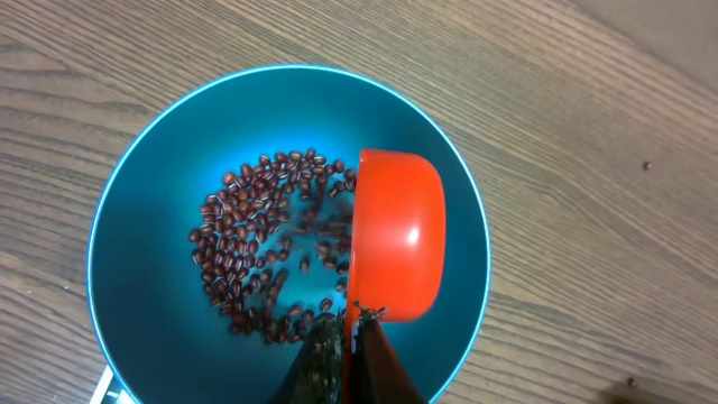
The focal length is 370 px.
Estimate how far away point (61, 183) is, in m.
0.226
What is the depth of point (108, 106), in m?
0.236
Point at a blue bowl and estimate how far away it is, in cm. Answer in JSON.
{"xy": [287, 107], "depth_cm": 18.2}
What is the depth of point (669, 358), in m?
0.301
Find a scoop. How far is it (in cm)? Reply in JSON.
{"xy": [399, 208], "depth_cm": 11.2}
